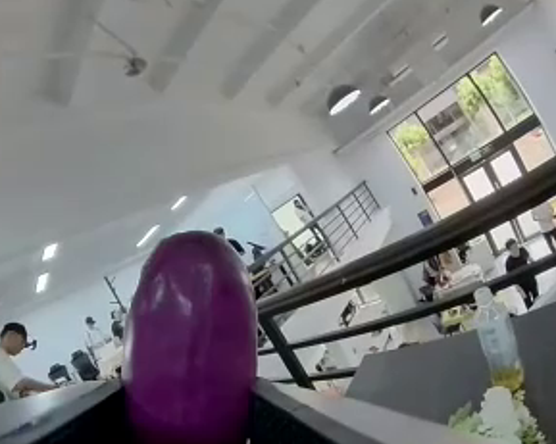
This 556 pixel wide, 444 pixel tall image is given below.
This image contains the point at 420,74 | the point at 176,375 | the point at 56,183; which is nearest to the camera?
the point at 176,375

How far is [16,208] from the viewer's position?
174.1 cm

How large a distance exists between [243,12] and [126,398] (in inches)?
166.19

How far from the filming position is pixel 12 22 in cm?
138.0

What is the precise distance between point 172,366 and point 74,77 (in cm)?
316.0

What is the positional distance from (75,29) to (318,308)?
14.258 feet

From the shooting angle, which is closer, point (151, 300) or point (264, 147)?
point (151, 300)

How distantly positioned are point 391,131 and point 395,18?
2.57 metres

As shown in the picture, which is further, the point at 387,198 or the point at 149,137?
the point at 387,198

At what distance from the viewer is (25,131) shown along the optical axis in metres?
2.02

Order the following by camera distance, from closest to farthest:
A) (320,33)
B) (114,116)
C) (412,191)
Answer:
(114,116)
(320,33)
(412,191)

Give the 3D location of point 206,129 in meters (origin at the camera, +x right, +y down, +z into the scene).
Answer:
(-0.980, -1.358, 4.056)

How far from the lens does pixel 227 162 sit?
4.13 meters

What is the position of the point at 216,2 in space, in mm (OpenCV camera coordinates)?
(-523, -2430, 2787)

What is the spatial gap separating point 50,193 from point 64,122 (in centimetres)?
90.4

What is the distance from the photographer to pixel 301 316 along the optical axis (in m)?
3.85

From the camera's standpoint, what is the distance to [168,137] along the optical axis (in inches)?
135.06

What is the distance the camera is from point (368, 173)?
710.6cm

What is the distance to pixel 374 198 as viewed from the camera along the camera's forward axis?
7122 millimetres

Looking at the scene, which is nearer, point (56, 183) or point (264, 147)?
point (56, 183)

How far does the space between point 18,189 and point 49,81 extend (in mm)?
1171

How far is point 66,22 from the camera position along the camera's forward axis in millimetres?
1772

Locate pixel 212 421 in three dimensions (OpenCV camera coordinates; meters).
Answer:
(-0.018, 0.068, 0.084)
